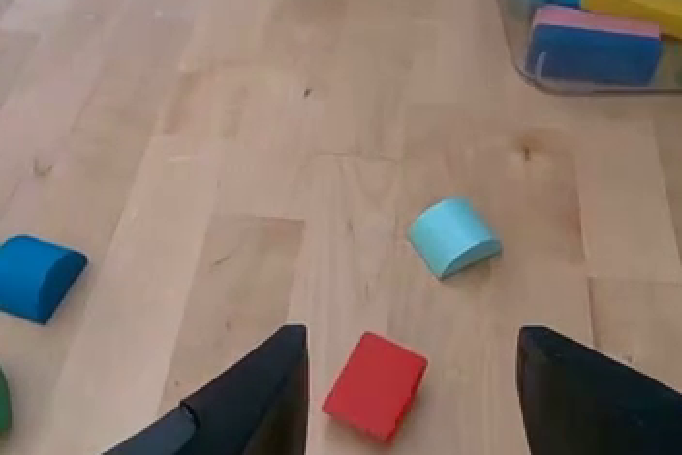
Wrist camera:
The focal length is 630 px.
### What is the two-direction offset between the gripper axis and the red block at (372, 394), in millimetres?
left 3, down 81

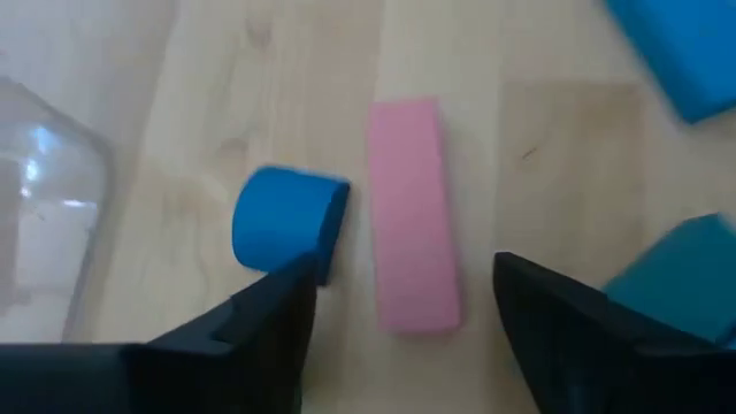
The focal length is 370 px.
### What is the two-direction offset between the gripper axis and the pink block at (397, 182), in millimetres?
left 2, up 22

